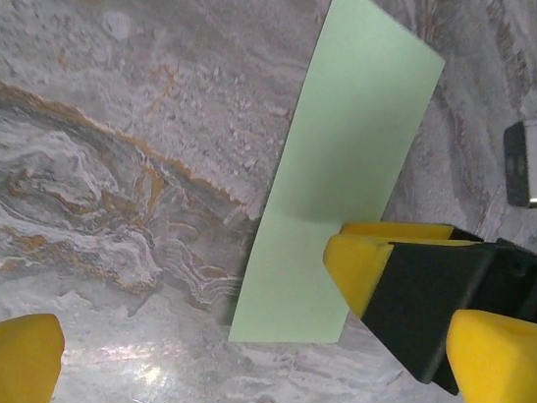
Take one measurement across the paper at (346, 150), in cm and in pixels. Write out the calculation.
Real span: about 20.3 cm
Edges: (281, 341), (392, 19)
Span in pixels = sqrt((392 - 281)^2 + (341 - 19)^2) = 341 px
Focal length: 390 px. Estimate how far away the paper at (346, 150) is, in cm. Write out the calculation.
Depth = focal length * real span / span in pixels = 390 * 20.3 / 341 = 23.2 cm
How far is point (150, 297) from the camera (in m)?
0.169
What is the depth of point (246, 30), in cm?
17.3
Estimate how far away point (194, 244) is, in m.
0.177
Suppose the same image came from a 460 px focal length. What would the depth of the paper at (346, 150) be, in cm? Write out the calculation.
Depth = focal length * real span / span in pixels = 460 * 20.3 / 341 = 27.4 cm
